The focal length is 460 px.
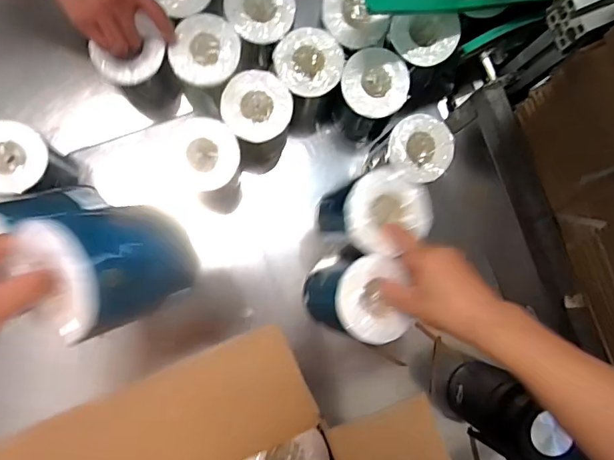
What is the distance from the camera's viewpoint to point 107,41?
0.555 meters

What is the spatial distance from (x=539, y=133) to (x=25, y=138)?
640 mm

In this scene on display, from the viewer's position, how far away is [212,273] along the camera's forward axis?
2.556ft

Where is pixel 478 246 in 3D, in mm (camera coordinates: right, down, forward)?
(286, 30, 769)

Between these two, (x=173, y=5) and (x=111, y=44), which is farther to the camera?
(x=173, y=5)

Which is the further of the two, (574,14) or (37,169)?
(37,169)

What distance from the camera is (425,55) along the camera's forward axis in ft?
2.083

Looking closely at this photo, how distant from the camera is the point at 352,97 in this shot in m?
0.627

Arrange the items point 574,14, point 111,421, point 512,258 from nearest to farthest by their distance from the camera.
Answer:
point 111,421
point 574,14
point 512,258

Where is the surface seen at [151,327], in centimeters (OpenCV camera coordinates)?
(-25.5, 16.1, 73.3)

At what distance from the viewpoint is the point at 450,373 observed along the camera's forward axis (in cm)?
72.7

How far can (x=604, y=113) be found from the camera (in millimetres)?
494

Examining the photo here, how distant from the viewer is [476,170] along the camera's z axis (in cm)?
73.9

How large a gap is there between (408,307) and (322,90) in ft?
1.085

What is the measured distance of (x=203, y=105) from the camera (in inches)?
28.49

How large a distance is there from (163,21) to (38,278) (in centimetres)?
38.4

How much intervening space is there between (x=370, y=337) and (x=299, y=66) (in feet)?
1.215

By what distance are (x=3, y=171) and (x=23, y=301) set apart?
0.334 m

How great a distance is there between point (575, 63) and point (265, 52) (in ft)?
1.277

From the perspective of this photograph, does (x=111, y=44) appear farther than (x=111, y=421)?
Yes

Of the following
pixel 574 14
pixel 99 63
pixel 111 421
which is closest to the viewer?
pixel 111 421

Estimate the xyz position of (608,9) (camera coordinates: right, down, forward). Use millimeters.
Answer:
(298, -217, 481)

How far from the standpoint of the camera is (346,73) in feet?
2.080
